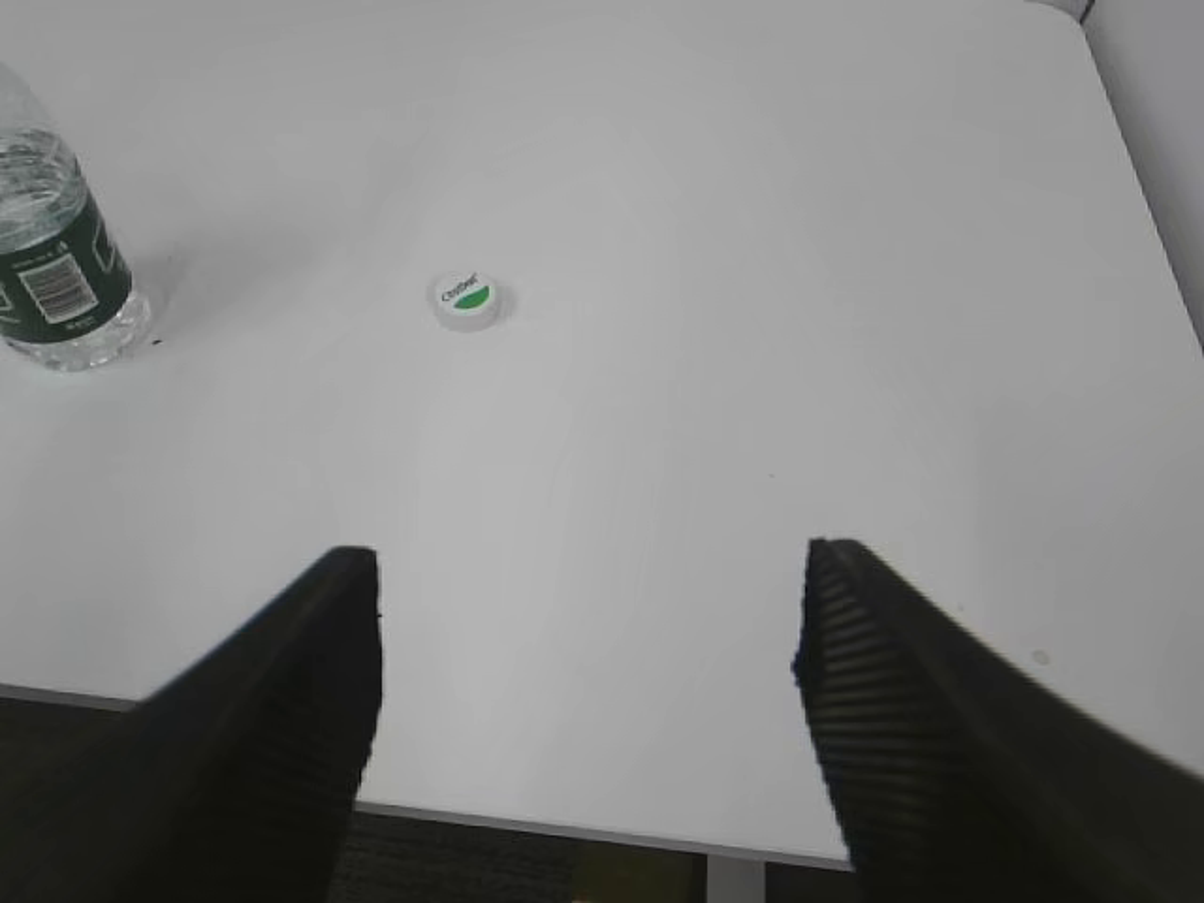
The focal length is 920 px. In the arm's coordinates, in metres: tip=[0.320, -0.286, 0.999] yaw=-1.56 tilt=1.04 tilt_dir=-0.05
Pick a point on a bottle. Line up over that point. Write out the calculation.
Bottle: pixel (57, 247)
Where the gripper would land: (520, 887)
Offset right in the picture ≈ -0.189 m
Offset up in the picture ≈ 0.216 m
Picture right, in the arm's axes = (cos(yaw), sin(yaw)) = (cos(-1.56), sin(-1.56)) = (0.011, -1.000)
Picture up, in the arm's axes = (-sin(yaw), cos(yaw)) = (1.000, 0.011)
Move = offset right * picture right + offset up * picture up = -0.189 * (0.011, -1.000) + 0.216 * (1.000, 0.011) = (0.214, 0.191) m
New position = tip + move = (0.320, -0.286) + (0.214, 0.191) = (0.534, -0.095) m
Distance to move = sqrt(0.214^2 + 0.191^2) = 0.287 m
Lined up already (within 0.02 m)? 0.287 >= 0.02, so no
